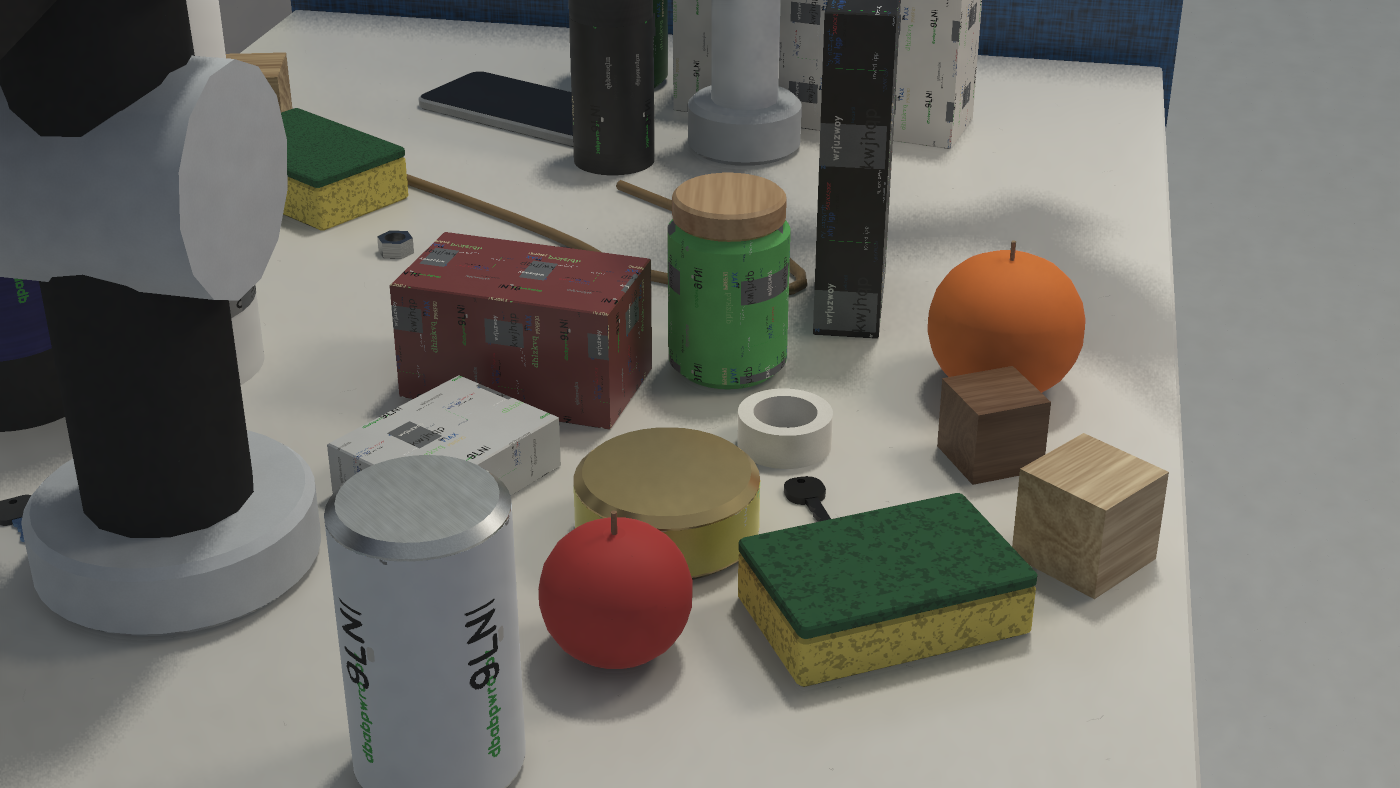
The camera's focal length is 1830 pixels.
Operator: From where the camera is, is the box at x=855, y=165 the more distant one compared to the can at x=675, y=491?
[A] Yes
[B] No
Robot: A
Operator: From where the camera is, is the surface at x=1261, y=350 the more distant one compared to the surface at x=571, y=258?
[A] Yes
[B] No
Robot: A
Operator: From where the camera is, is the surface at x=474, y=230 the more distant one compared to the surface at x=572, y=499?
[A] Yes
[B] No
Robot: A
Operator: From where the camera is, is the surface at x=533, y=370 the more distant one compared to the surface at x=1096, y=483?
[A] Yes
[B] No
Robot: A
Operator: From the camera, how far is the block at x=992, y=423?
[A] 874 mm
[B] 2348 mm
[C] 3849 mm
[D] 1432 mm
Robot: A
Operator: What's the range from the camera to the surface at x=954, y=315?
[A] 1897 mm
[B] 928 mm
Robot: B
